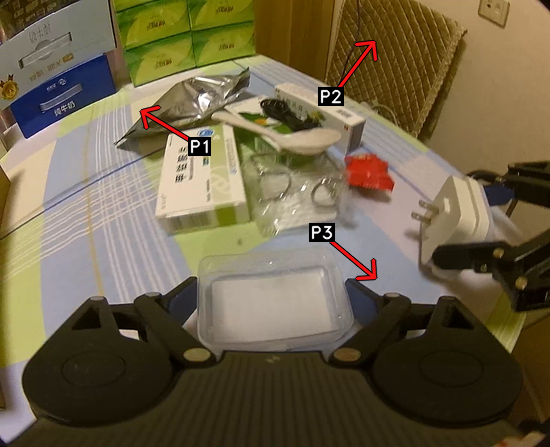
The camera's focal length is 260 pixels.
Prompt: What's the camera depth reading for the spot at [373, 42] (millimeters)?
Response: 612

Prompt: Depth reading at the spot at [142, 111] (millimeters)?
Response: 328

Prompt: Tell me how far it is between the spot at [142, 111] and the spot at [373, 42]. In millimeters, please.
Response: 700

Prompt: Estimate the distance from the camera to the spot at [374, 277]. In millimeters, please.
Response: 176

